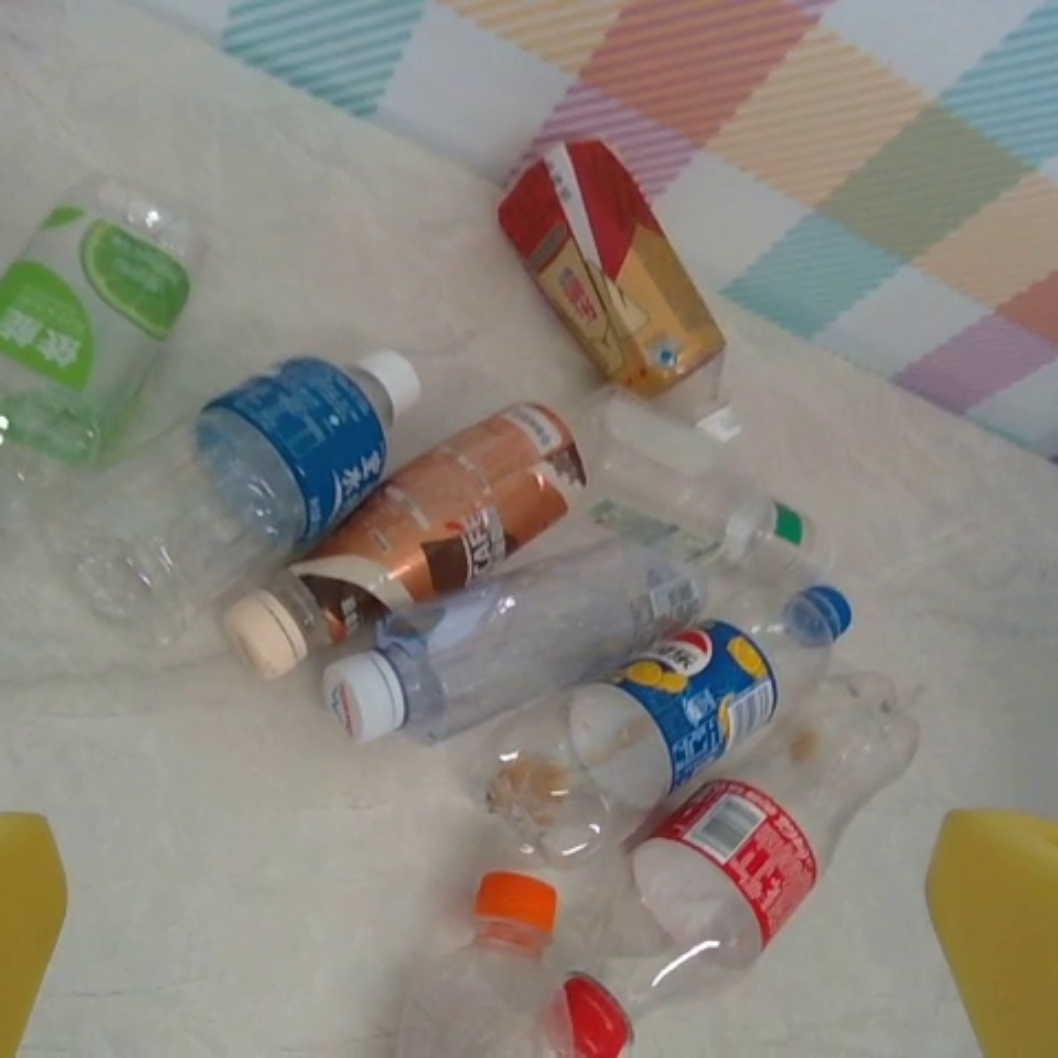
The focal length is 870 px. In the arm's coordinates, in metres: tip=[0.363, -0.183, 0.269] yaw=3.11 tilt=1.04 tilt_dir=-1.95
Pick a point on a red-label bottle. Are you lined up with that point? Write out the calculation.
Red-label bottle: at (721, 849)
Where the gripper would land, going straight down: (114, 949)
Offset right in the image ~ 0.212 m
Offset up in the image ~ 0.038 m
Image right, in the arm's axes = (cos(yaw), sin(yaw)) = (cos(3.11), sin(3.11)) = (-1.000, 0.032)
Image up, in the arm's axes = (-sin(yaw), cos(yaw)) = (-0.032, -1.000)
Move = offset right * image right + offset up * image up = 0.212 * (-1.000, 0.032) + 0.038 * (-0.032, -1.000) = (-0.213, -0.031) m
Goal = tip + move = (0.363, -0.183) + (-0.213, -0.031) = (0.150, -0.214) m
Length of the move = sqrt((-0.213)**2 + (-0.031)**2) = 0.215 m
Lined up (within 0.02 m)? 0.215 >= 0.02, so no
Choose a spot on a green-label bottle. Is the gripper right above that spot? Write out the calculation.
Green-label bottle: at (60, 331)
Where the gripper would land, going straight down: (114, 949)
Offset right in the image ~ -0.063 m
Offset up in the image ~ 0.187 m
Image right, in the arm's axes = (cos(yaw), sin(yaw)) = (cos(3.11), sin(3.11)) = (-1.000, 0.032)
Image up, in the arm's axes = (-sin(yaw), cos(yaw)) = (-0.032, -1.000)
Move = offset right * image right + offset up * image up = -0.063 * (-1.000, 0.032) + 0.187 * (-0.032, -1.000) = (0.057, -0.189) m
Goal = tip + move = (0.363, -0.183) + (0.057, -0.189) = (0.420, -0.372) m
Length of the move = sqrt(0.057**2 + (-0.189)**2) = 0.197 m
Lined up (within 0.02 m)? 0.197 >= 0.02, so no
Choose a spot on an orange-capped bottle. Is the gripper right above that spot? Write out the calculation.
Orange-capped bottle: at (490, 970)
Where the gripper would land, going straight down: (114, 949)
Offset right in the image ~ 0.121 m
Offset up in the image ~ -0.005 m
Image right, in the arm's axes = (cos(yaw), sin(yaw)) = (cos(3.11), sin(3.11)) = (-1.000, 0.032)
Image up, in the arm's axes = (-sin(yaw), cos(yaw)) = (-0.032, -1.000)
Move = offset right * image right + offset up * image up = 0.121 * (-1.000, 0.032) + (-0.005) * (-0.032, -1.000) = (-0.121, 0.009) m
Goal = tip + move = (0.363, -0.183) + (-0.121, 0.009) = (0.242, -0.174) m
Length of the move = sqrt((-0.121)**2 + 0.009**2) = 0.121 m
Lined up (within 0.02 m)? 0.121 >= 0.02, so no
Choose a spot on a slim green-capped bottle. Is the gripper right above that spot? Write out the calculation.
Slim green-capped bottle: at (699, 497)
Where the gripper would land, going straight down: (114, 949)
Offset right in the image ~ 0.229 m
Offset up in the image ~ 0.207 m
Image right, in the arm's axes = (cos(yaw), sin(yaw)) = (cos(3.11), sin(3.11)) = (-1.000, 0.032)
Image up, in the arm's axes = (-sin(yaw), cos(yaw)) = (-0.032, -1.000)
Move = offset right * image right + offset up * image up = 0.229 * (-1.000, 0.032) + 0.207 * (-0.032, -1.000) = (-0.236, -0.200) m
Goal = tip + move = (0.363, -0.183) + (-0.236, -0.200) = (0.127, -0.383) m
Length of the move = sqrt((-0.236)**2 + (-0.200)**2) = 0.309 m
Lined up (within 0.02 m)? 0.309 >= 0.02, so no
